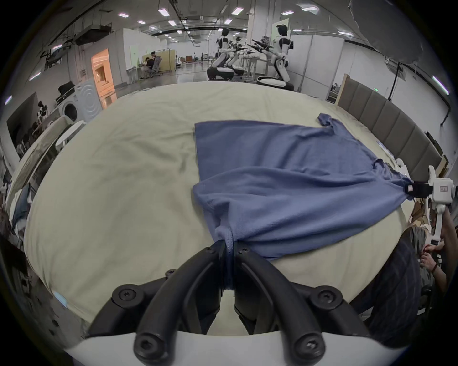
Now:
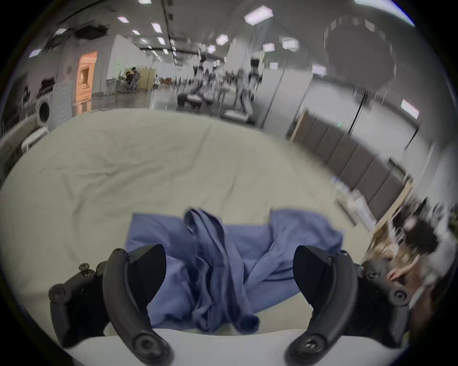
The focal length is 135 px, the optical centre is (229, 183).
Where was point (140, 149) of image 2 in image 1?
[217, 112]
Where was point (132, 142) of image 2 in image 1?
[203, 107]
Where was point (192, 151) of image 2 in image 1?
[266, 113]
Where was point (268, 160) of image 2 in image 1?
hidden
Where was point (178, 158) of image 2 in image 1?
[258, 118]
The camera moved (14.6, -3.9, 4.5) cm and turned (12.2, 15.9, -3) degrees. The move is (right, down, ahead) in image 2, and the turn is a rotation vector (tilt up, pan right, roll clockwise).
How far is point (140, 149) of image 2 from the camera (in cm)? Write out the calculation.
In image 1: (217, 112)
Lens distortion: too large to triangulate
Depth ≈ 37.4 cm
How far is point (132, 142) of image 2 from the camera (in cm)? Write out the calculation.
In image 1: (203, 107)
Lens distortion: too large to triangulate
Depth ≈ 39.0 cm
